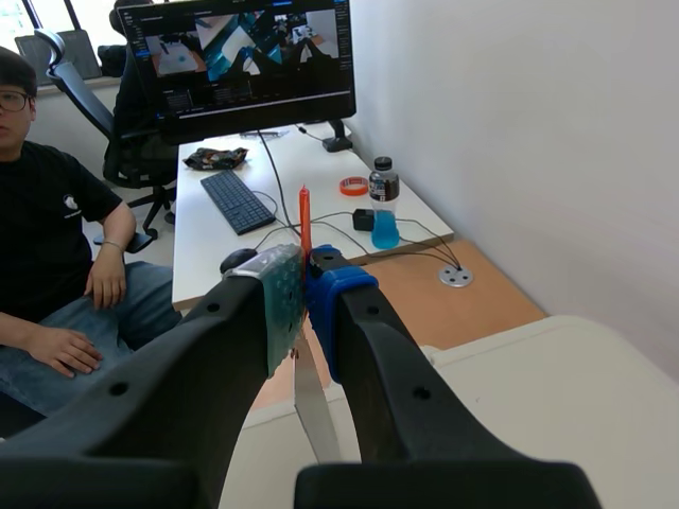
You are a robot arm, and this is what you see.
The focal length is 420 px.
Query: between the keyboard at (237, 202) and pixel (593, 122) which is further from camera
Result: keyboard at (237, 202)
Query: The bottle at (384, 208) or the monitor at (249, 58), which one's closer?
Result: bottle
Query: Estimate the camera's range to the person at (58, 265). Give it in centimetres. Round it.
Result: 109
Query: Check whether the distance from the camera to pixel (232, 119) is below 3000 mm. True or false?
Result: True
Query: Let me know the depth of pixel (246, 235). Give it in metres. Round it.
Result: 1.13
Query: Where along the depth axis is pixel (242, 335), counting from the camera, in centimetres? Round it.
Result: 9
